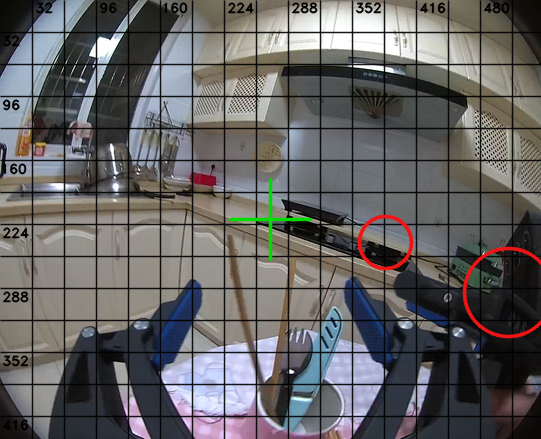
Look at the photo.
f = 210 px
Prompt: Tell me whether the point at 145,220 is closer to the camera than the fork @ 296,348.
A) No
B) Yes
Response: A

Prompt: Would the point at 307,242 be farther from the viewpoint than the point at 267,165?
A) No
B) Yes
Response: A

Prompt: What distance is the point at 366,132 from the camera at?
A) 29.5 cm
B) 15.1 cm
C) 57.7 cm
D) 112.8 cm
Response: D

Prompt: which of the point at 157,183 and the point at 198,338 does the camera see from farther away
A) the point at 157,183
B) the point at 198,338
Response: A

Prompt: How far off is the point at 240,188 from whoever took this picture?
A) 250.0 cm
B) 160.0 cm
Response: B

